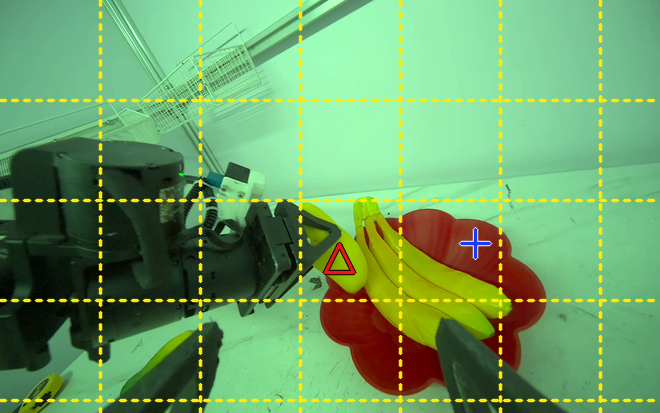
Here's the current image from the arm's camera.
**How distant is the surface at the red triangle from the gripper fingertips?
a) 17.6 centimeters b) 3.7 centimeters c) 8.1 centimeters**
a

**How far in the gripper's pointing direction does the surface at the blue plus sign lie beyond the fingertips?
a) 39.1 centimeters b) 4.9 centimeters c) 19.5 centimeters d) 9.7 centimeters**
c

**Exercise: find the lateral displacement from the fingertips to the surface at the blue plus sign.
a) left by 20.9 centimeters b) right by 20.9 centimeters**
b

